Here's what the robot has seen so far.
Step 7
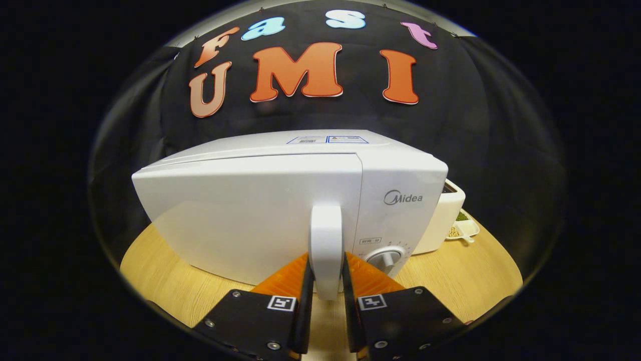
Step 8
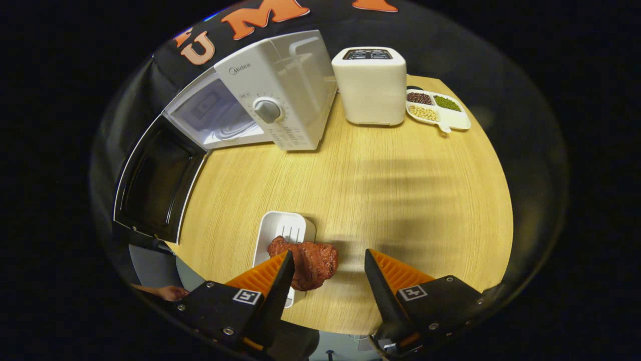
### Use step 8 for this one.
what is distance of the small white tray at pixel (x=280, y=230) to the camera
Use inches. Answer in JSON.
{"value_in": 9.4}

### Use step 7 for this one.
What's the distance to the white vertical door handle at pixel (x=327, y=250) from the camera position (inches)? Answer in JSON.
{"value_in": 4.0}

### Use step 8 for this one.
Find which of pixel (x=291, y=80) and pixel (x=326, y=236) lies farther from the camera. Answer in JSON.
{"value": "pixel (x=326, y=236)"}

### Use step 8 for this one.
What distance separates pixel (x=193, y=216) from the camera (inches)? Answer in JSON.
{"value_in": 13.1}

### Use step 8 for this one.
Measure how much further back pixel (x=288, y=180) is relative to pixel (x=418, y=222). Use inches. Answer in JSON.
{"value_in": 3.5}

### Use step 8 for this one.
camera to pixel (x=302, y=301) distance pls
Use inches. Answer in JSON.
{"value_in": 7.8}

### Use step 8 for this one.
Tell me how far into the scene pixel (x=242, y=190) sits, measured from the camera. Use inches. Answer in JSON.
{"value_in": 12.5}

